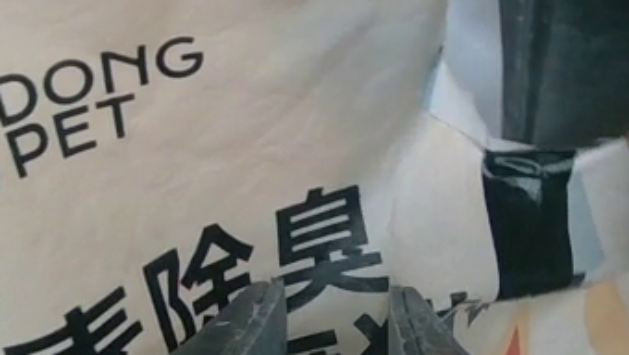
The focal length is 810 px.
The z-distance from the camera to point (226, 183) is 13.3 centimetres.
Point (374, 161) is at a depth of 14.1 centimetres.
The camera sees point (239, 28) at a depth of 12.5 centimetres.
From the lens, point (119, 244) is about 12.9 centimetres away.
